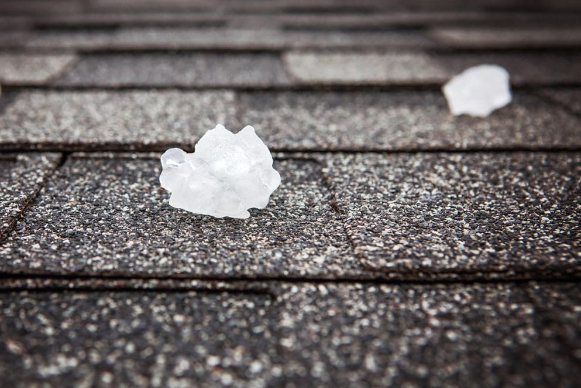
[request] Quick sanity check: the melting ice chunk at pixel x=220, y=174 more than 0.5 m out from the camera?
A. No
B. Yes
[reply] A. No
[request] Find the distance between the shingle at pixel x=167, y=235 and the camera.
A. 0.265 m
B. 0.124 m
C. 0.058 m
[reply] A. 0.265 m
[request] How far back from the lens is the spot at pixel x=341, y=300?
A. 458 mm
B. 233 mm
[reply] B. 233 mm
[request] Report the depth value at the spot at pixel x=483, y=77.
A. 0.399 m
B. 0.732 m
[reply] A. 0.399 m
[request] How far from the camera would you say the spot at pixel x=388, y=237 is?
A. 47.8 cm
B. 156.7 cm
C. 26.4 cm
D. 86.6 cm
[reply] C. 26.4 cm
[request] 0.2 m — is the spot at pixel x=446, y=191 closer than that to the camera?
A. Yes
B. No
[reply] B. No
